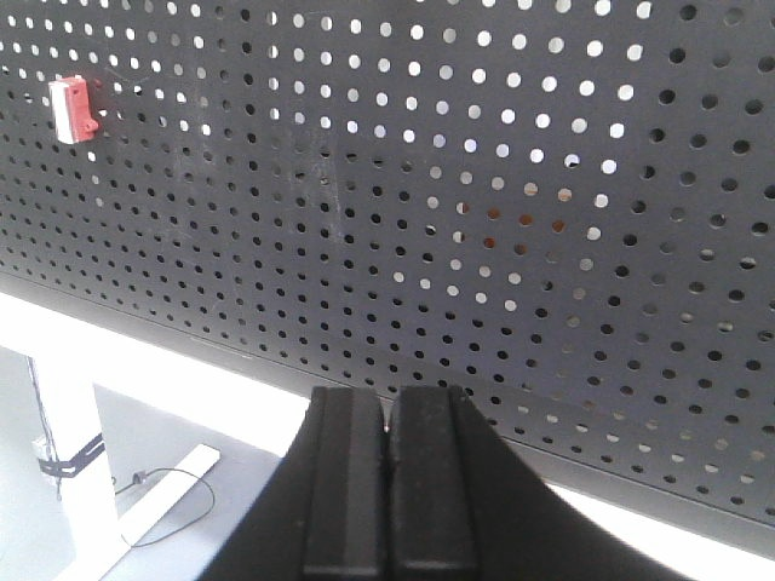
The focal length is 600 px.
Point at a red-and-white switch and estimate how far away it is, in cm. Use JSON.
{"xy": [73, 108], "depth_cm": 36.3}
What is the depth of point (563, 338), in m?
0.309
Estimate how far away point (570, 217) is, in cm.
28.3
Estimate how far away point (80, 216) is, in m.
0.423
